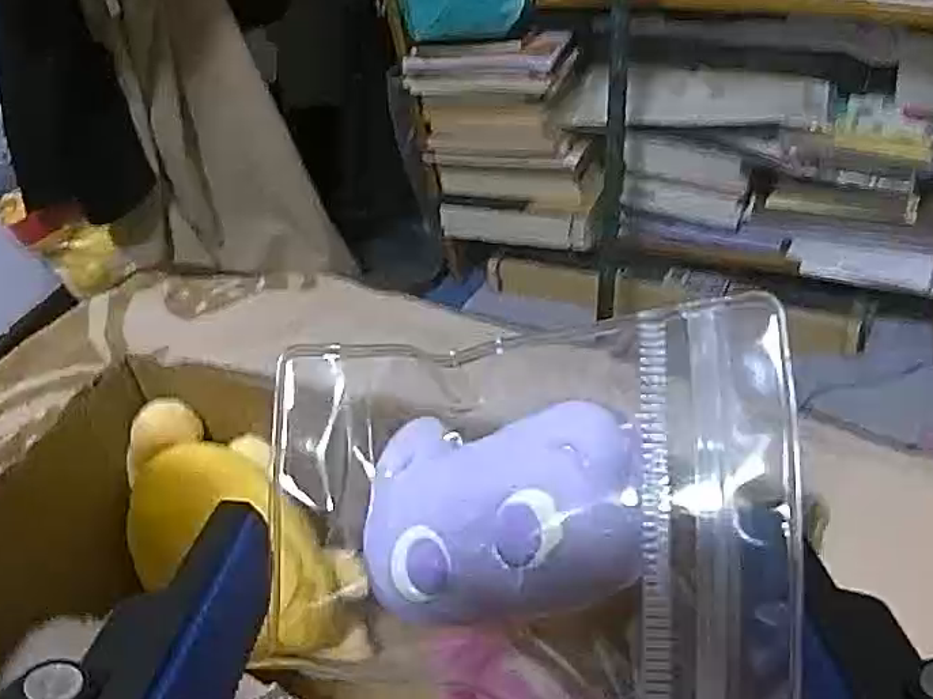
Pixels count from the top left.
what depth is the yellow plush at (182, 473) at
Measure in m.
0.263 m
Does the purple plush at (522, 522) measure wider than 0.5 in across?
Yep
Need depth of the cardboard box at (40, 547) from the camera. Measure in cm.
25.3 cm
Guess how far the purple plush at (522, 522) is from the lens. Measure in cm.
10.0 cm
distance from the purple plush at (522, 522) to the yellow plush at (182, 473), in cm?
19.9 cm
